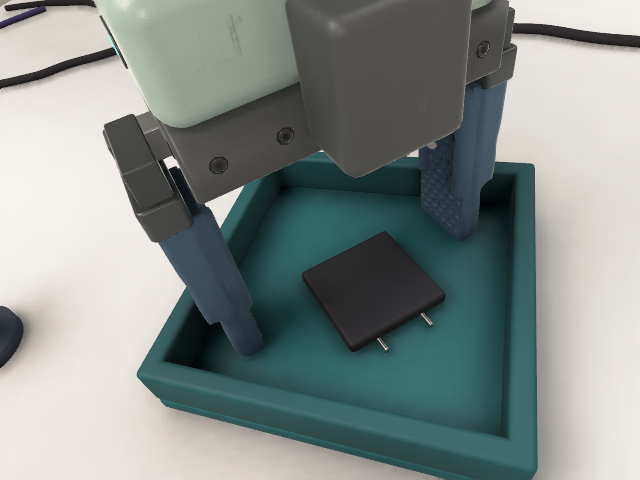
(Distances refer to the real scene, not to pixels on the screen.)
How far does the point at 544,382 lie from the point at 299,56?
0.141 m

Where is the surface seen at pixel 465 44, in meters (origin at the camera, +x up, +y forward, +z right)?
(0.040, 0.094, 0.030)

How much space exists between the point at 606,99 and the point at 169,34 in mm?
270

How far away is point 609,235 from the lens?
0.203 metres

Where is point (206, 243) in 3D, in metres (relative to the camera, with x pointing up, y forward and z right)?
(-0.001, 0.135, -0.033)

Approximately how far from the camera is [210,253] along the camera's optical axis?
5.44 inches

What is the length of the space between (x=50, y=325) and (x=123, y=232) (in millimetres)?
61

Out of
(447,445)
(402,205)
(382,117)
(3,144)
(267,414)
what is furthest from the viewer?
(3,144)

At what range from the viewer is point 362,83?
87 mm

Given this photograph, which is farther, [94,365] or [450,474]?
[94,365]

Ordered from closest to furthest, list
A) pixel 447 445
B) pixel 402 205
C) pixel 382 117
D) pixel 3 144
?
pixel 382 117 → pixel 447 445 → pixel 402 205 → pixel 3 144

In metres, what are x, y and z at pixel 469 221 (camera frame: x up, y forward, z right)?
(0.008, 0.195, 0.063)

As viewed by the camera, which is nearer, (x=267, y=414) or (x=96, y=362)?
(x=267, y=414)

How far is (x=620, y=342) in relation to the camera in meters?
0.170

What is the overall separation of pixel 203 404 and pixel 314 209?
10.8 cm

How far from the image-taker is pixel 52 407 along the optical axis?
189 millimetres

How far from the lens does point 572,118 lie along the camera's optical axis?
0.261m

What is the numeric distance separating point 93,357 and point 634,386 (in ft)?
0.697

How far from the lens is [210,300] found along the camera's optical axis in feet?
0.491

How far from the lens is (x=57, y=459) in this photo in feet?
0.569

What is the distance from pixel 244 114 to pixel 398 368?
10.9cm

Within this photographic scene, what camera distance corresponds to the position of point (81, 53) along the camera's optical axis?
441mm
